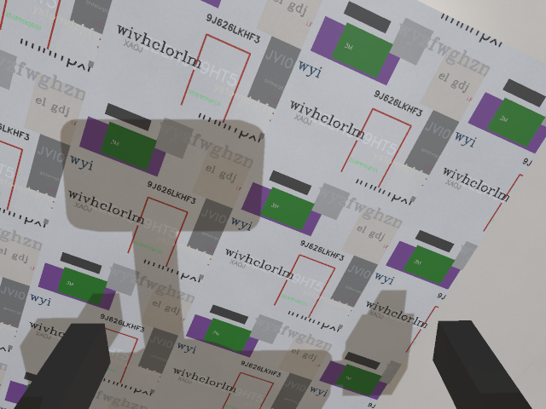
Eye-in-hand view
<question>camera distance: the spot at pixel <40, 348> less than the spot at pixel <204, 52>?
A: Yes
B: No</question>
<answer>B: No</answer>
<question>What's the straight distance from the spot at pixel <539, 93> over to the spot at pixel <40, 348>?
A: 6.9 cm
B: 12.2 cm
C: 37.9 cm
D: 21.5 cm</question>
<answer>D: 21.5 cm</answer>
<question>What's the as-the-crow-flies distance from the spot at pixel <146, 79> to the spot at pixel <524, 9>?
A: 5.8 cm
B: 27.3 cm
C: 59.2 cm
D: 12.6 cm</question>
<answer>D: 12.6 cm</answer>
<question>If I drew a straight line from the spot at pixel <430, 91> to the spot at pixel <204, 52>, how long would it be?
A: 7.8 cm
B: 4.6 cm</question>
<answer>A: 7.8 cm</answer>
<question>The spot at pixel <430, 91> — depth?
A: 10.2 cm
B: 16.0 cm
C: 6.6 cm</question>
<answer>B: 16.0 cm</answer>
